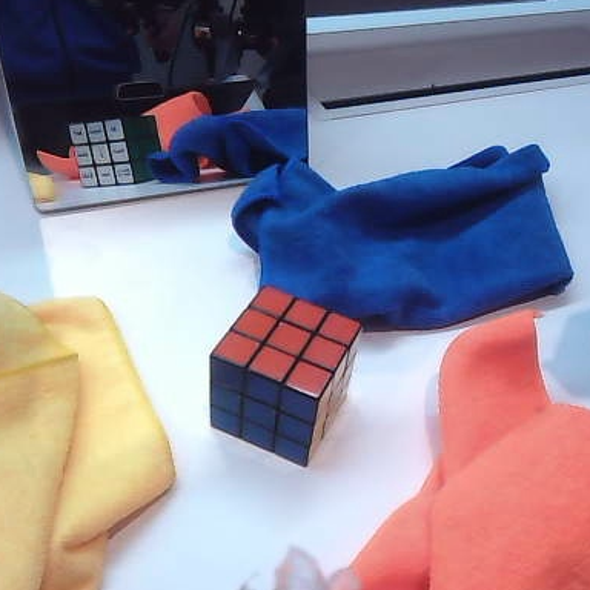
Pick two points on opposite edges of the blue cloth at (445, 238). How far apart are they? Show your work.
True size ≈ 20.9 cm
Edge pixels: (256, 252), (557, 231)
Size in pixels = √((557 − 256)² + (252 − 231)²) = 302 px
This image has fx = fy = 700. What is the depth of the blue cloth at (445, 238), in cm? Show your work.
Distance from the camera = focal length × true size ÷ size in pixels = 700 × 20.9 ÷ 302 = 48.4 cm
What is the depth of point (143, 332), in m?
0.406
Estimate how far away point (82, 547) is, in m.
0.299
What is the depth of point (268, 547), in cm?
32.6
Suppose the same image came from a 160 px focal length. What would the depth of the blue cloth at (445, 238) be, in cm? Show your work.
Distance from the camera = focal length × true size ÷ size in pixels = 160 × 20.9 ÷ 302 = 11.1 cm
